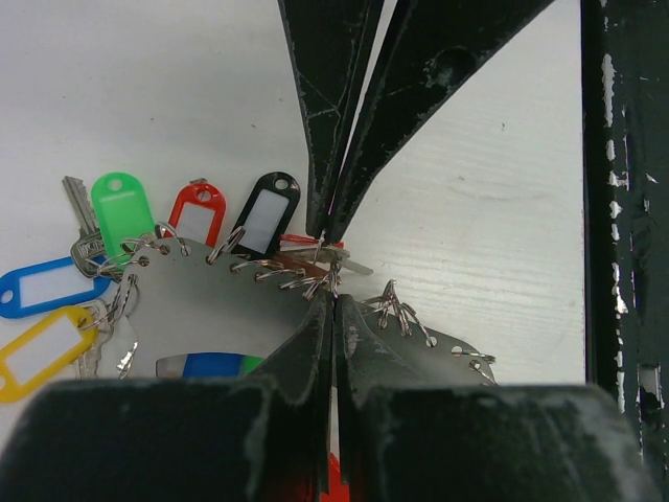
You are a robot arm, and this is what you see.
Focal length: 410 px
Q: Up or down in the image: which way must the yellow plastic tag at 54,342 move to reach the green plastic tag at 121,208?
(A) up (B) down
A: (A) up
Q: Hey, can you tell me if the green plastic tag at 121,208 is narrower than 50 mm?
(A) No (B) Yes
A: (B) Yes
Q: The green plastic tag at 121,208 needs to end up where the small silver key at 89,246 is; how far left/right, up/down and forward/back should it go by the camera's axes?
A: left 13 mm, down 17 mm, back 4 mm
Q: Measured against the yellow plastic tag at 54,342, does the red-tagged key at 199,211 sit left or right in the frame?
(A) left (B) right
A: (B) right
Q: Tell me whether the red-tagged key at 199,211 needs to go down or up in the image to reach the yellow plastic tag at 54,342.
(A) up (B) down
A: (B) down
